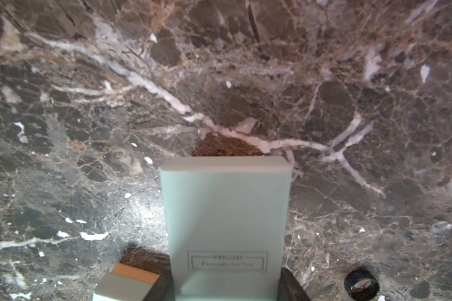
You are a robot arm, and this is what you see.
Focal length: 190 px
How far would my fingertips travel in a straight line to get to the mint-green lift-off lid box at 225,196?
2 inches
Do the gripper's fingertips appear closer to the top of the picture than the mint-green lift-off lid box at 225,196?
no
